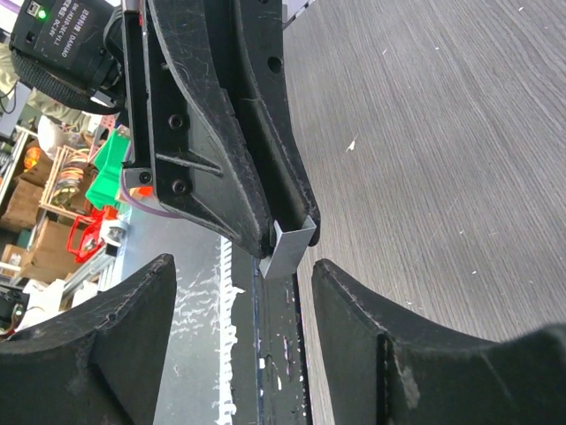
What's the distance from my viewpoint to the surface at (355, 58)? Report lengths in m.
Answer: I'd say 0.494 m.
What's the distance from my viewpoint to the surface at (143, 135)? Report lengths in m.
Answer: I'd say 0.181 m.
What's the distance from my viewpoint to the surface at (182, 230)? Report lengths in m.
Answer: I'd say 0.648 m.
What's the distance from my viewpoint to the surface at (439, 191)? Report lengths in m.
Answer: I'd say 0.346 m.
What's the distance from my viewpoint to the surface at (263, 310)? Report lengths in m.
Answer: I'd say 0.441 m.
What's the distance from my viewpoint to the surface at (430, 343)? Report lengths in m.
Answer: I'd say 0.066 m.
